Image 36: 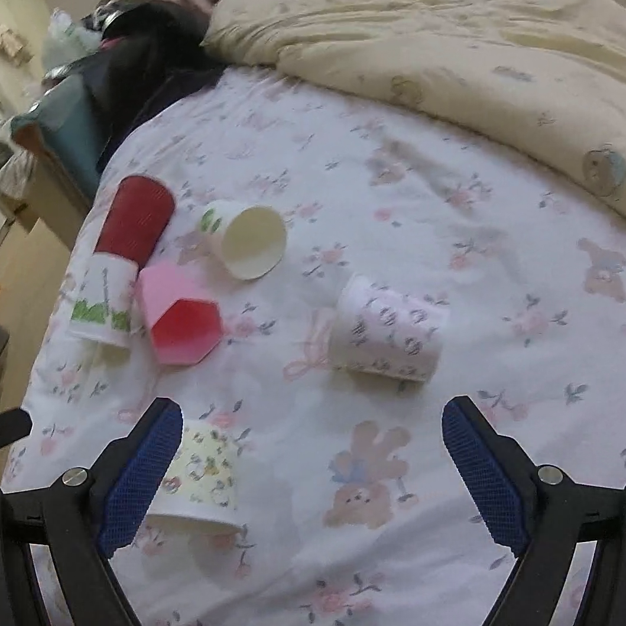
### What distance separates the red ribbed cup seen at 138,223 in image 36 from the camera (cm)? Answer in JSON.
{"result_cm": 38.5}

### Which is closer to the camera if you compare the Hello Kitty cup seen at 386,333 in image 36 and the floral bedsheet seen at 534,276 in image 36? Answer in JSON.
{"result": "Hello Kitty cup"}

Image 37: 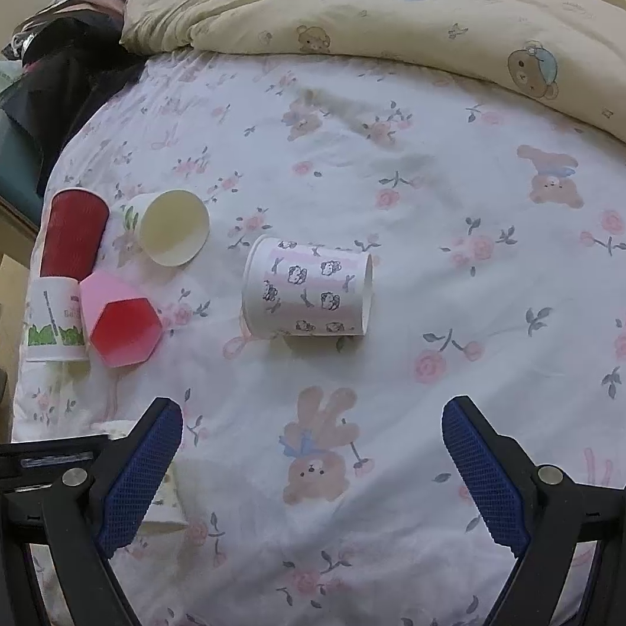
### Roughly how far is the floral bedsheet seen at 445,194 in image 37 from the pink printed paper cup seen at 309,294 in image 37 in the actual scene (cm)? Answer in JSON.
{"result_cm": 14.1}

